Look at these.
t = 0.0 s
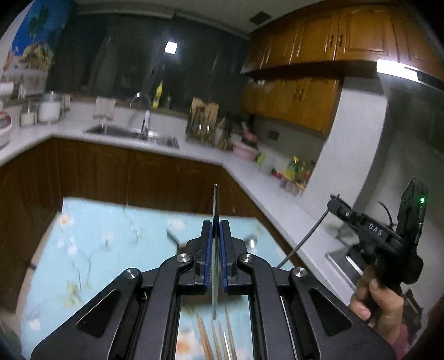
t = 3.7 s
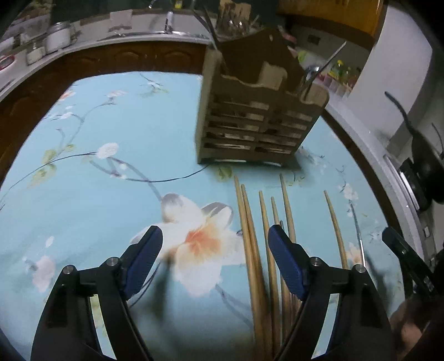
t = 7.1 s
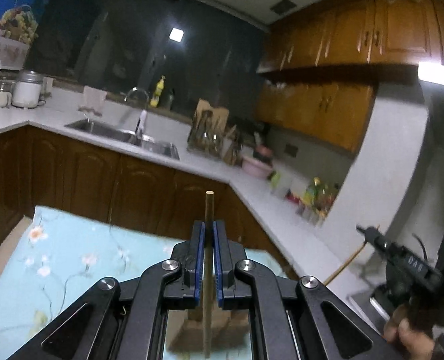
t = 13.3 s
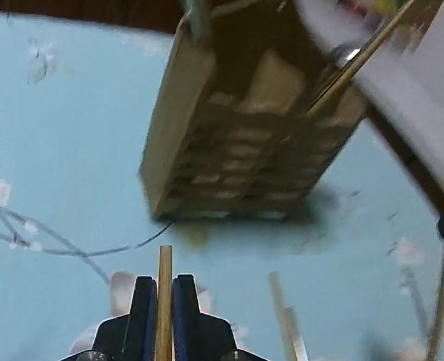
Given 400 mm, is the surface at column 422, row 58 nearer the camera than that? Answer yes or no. no
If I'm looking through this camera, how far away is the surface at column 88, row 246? around 274 mm
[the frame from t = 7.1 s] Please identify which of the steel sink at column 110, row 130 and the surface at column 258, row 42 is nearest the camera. the steel sink at column 110, row 130
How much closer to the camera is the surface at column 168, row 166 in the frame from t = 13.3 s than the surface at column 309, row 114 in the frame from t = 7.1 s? 958 mm
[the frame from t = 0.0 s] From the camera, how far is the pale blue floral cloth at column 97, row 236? around 412 mm
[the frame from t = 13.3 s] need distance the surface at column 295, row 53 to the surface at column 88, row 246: around 236 mm
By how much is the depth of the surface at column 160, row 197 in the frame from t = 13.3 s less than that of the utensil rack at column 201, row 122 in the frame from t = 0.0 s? 1328 mm
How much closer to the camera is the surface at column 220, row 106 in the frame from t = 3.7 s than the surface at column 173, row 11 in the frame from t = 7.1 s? 1341 mm
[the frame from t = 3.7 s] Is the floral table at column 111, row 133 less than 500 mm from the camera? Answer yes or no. yes
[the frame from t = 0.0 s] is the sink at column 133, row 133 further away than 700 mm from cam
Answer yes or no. yes
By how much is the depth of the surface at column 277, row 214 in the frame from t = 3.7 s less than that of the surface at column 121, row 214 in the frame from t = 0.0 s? 327 mm
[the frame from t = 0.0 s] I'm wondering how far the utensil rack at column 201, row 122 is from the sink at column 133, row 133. around 679 mm
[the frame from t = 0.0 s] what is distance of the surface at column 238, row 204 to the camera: around 1085 mm
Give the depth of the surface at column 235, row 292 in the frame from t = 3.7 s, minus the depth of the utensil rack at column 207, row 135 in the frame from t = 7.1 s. -1549 mm
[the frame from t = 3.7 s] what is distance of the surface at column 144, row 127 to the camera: around 258 mm
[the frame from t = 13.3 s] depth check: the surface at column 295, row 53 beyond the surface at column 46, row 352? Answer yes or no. yes
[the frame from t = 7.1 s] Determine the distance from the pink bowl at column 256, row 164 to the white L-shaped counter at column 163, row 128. around 877 mm
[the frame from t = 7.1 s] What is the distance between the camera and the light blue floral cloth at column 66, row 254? around 370 mm
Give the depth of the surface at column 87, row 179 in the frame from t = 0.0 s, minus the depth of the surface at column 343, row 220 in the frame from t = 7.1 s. 240 mm
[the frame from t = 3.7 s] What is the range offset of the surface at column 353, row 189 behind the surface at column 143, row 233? around 129 mm
